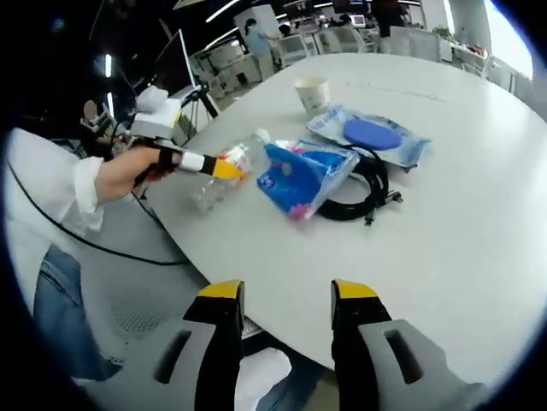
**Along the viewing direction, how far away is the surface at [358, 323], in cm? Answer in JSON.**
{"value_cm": 6.2}

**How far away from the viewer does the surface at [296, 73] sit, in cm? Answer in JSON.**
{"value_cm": 67.4}

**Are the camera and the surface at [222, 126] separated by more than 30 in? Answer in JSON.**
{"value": false}

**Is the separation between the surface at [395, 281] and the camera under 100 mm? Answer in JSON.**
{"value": false}

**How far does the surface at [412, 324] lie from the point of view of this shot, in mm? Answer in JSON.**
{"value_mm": 110}

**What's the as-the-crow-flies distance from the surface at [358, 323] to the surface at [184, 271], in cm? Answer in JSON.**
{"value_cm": 27.6}

